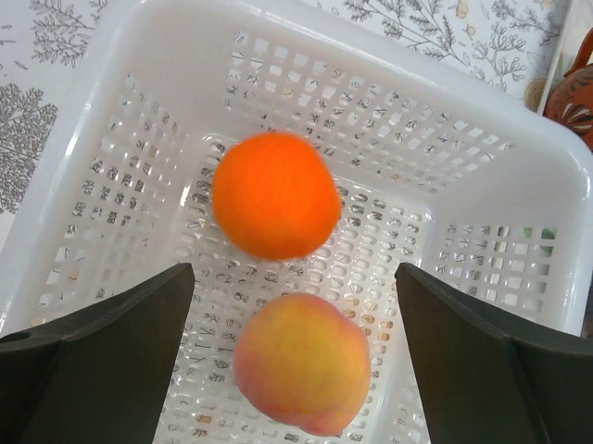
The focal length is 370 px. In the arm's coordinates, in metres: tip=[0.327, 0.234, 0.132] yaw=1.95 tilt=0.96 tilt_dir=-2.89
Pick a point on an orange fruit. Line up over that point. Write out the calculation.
Orange fruit: pixel (276, 205)
Spot straight below the gripper: (266, 264)
Gap right in the picture ≈ -0.002 m
Gap up in the picture ≈ 0.033 m
Picture right, in the arm's axes = (cos(yaw), sin(yaw)) = (cos(1.95), sin(1.95)) = (-0.370, 0.929)
Picture up, in the arm's axes = (-sin(yaw), cos(yaw)) = (-0.929, -0.370)
Move = gap right × picture right + gap up × picture up = -0.002 × (-0.370, 0.929) + 0.033 × (-0.929, -0.370) = (-0.030, -0.014) m
New position = tip + move = (0.327, 0.234) + (-0.030, -0.014) = (0.297, 0.220) m
Distance to move = √((-0.030)² + (-0.014)²) = 0.033 m
Already lined up (within 0.02 m)? 0.033 ≥ 0.02, so no
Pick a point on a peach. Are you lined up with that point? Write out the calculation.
Peach: pixel (301, 367)
Spot straight below the gripper: (266, 264)
Gap right in the picture ≈ 0.010 m
Gap up in the picture ≈ -0.047 m
Picture right, in the arm's axes = (cos(yaw), sin(yaw)) = (cos(1.95), sin(1.95)) = (-0.370, 0.929)
Picture up, in the arm's axes = (-sin(yaw), cos(yaw)) = (-0.929, -0.370)
Move = gap right × picture right + gap up × picture up = 0.010 × (-0.370, 0.929) + (-0.047) × (-0.929, -0.370) = (0.040, 0.027) m
New position = tip + move = (0.327, 0.234) + (0.040, 0.027) = (0.367, 0.261) m
Distance to move = √(0.040² + 0.027²) = 0.048 m
Lined up (within 0.02 m)? 0.048 ≥ 0.02, so no
